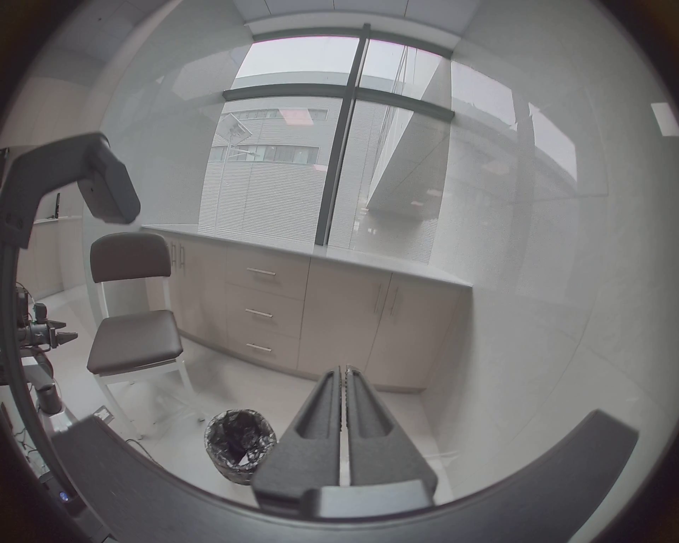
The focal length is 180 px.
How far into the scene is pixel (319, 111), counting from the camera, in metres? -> ~1.060 meters
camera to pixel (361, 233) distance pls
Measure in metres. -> ~1.252 meters
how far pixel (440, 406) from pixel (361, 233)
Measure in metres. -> ~1.161 meters
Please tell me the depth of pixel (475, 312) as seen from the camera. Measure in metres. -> ~0.697 meters
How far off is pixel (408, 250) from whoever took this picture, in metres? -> ~1.247 meters
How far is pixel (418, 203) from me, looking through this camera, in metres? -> ~1.176 meters
